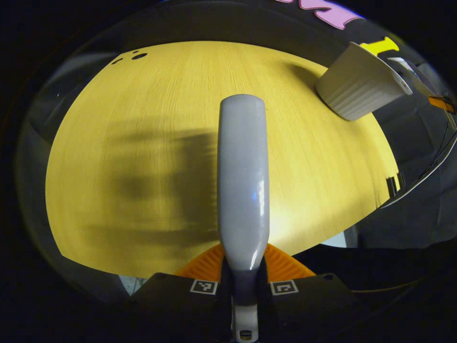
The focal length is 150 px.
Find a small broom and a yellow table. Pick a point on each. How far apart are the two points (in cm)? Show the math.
Small broom: pixel (243, 181), depth ≈ 8.8 cm
Yellow table: pixel (141, 143), depth ≈ 16.4 cm
Difference across the image ≈ 14.6 cm
Depth difference = 16.4 − 8.8 = 7.6 cm
Straight-line distance = √(difference across the image² + depth difference²) = √(14.6² + 7.6²) = 16.5 cm
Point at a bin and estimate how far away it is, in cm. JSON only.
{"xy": [357, 85], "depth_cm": 18.7}
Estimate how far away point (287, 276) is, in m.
0.071
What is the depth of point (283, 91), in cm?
25.6
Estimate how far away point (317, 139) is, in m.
0.242
